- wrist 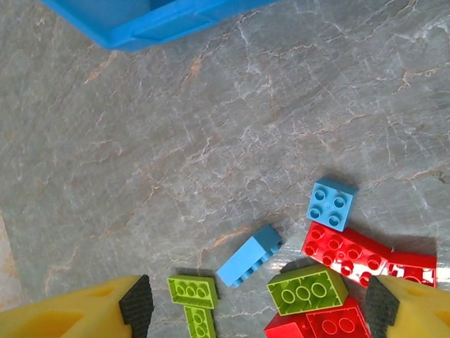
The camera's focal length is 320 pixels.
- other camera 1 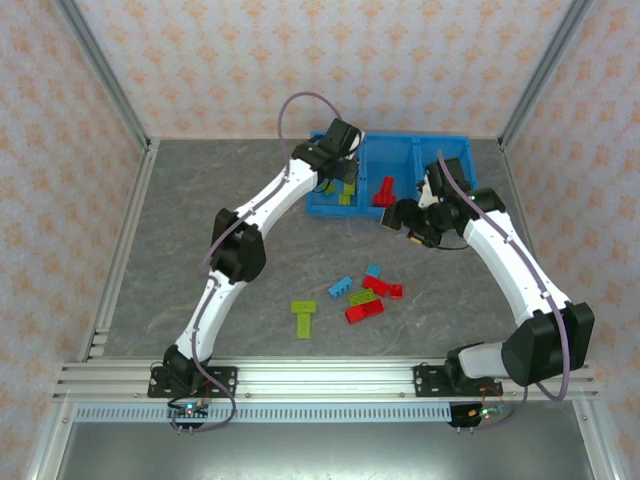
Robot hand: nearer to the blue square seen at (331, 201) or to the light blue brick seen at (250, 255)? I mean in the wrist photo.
The blue square
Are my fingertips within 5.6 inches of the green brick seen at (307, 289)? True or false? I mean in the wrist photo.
False
